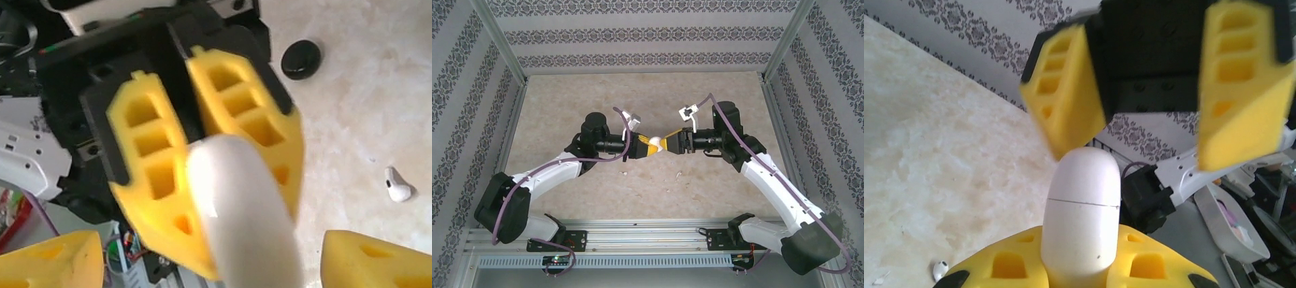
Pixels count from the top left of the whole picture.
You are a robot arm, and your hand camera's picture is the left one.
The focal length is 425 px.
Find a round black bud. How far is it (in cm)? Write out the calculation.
Position in the image: (301, 58)
Endpoints: (286, 75), (316, 45)
Apparent size = sqrt((316 - 286)^2 + (75 - 45)^2) = 42 px
True size: about 4.8 cm
Distance from the camera = focal length * true size / apparent size = 425 * 4.8 / 42 = 48.6 cm
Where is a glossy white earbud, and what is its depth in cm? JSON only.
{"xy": [399, 183], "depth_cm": 34.9}
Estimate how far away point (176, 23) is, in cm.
15.6
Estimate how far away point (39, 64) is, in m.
0.15
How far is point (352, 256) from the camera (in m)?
0.08
